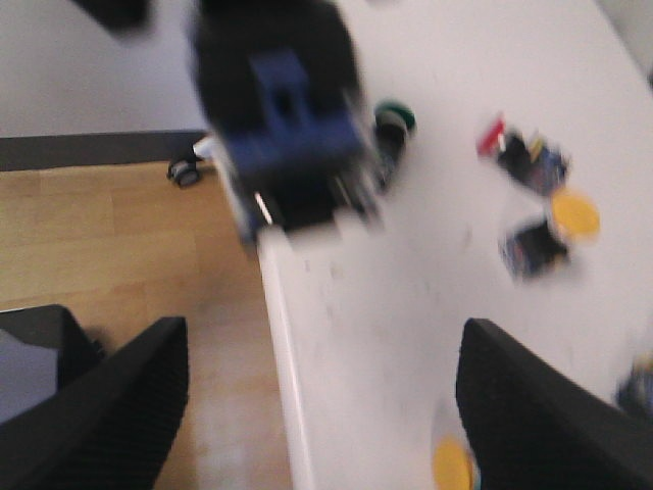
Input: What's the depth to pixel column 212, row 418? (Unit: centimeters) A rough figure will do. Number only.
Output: 106
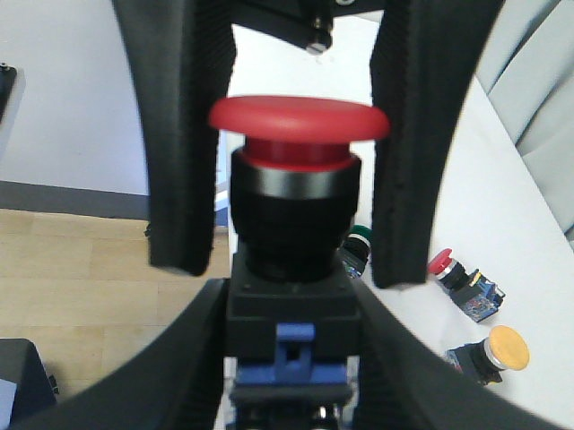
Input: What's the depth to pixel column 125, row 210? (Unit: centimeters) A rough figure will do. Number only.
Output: 124
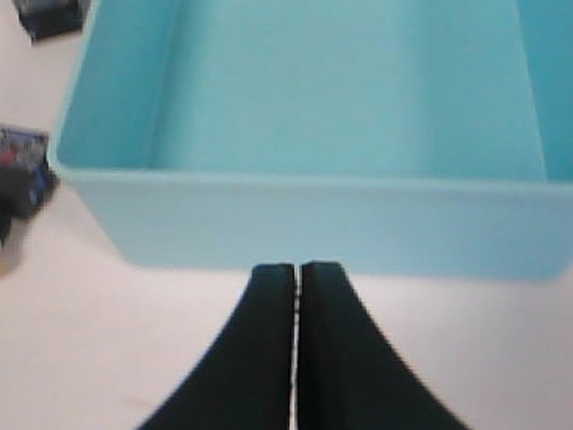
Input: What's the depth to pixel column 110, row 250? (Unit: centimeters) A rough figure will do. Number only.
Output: 40
